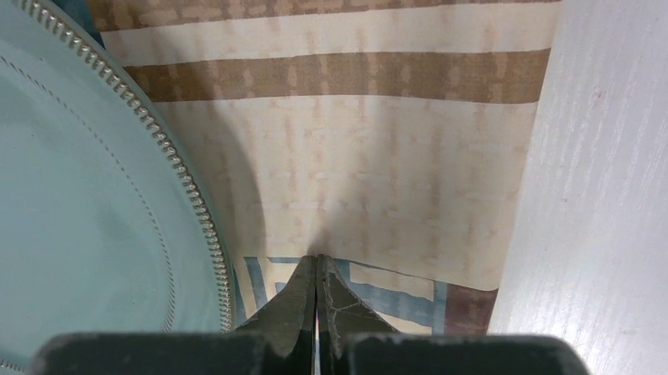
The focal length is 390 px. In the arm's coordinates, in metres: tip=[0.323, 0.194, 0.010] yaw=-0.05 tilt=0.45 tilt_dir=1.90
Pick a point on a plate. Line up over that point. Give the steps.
Plate: pixel (81, 246)
Where the gripper would land: (316, 262)
Gap right in the picture ~ -0.099 m
Gap up in the picture ~ -0.002 m
Picture right, in the arm's axes = (cos(yaw), sin(yaw)) = (cos(-0.05), sin(-0.05)) = (0.999, -0.050)
Picture up, in the arm's axes = (-sin(yaw), cos(yaw)) = (0.050, 0.999)
Move = gap right * picture right + gap up * picture up = -0.099 * (0.999, -0.050) + (-0.002) * (0.050, 0.999) = (-0.099, 0.003) m
Target = tip + move = (0.323, 0.194) + (-0.099, 0.003) = (0.224, 0.197) m
Length of the move = sqrt((-0.099)**2 + 0.003**2) = 0.099 m
Lined up before the move (within 0.02 m)? 0.099 >= 0.02, so no
